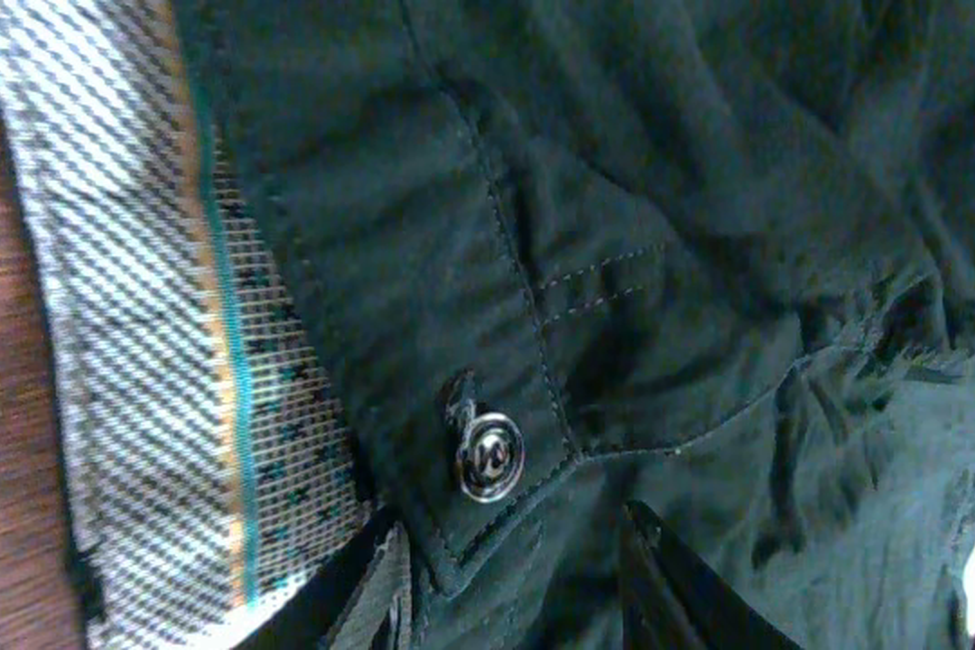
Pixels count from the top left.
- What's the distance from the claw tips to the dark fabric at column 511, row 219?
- I estimate 5.4 centimeters.
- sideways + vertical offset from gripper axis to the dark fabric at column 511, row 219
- The gripper should go 0.1 centimeters left and 4.3 centimeters up.
